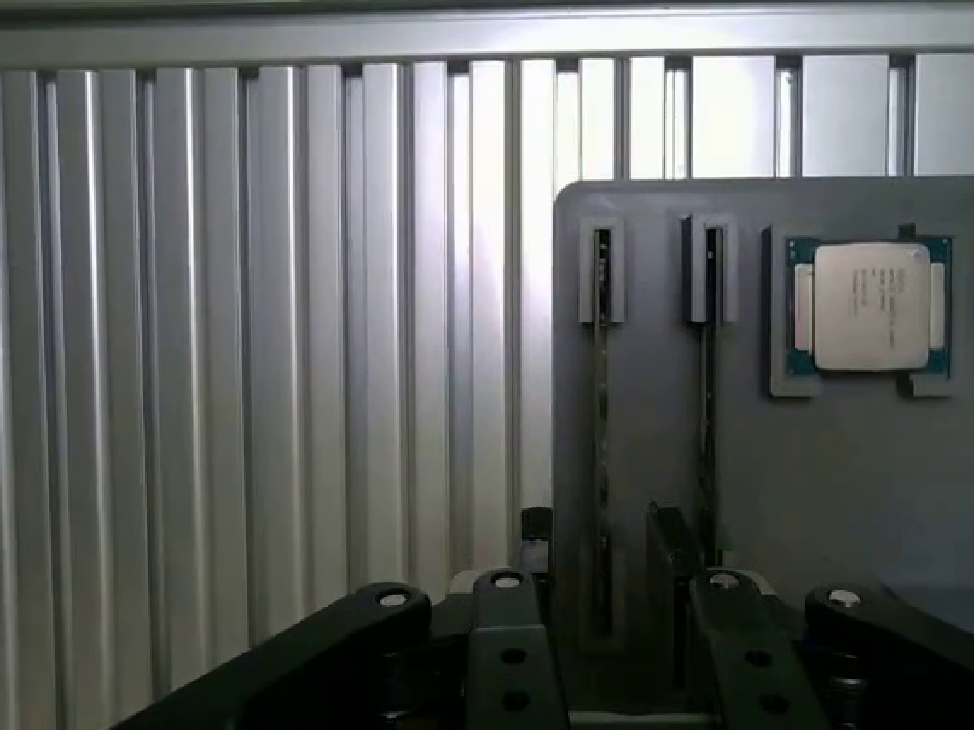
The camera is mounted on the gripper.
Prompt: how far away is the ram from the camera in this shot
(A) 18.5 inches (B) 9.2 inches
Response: (B) 9.2 inches

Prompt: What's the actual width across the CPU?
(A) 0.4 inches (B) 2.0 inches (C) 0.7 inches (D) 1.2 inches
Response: (B) 2.0 inches

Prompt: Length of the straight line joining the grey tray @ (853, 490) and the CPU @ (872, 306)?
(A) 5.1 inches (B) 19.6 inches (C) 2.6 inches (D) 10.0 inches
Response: (C) 2.6 inches

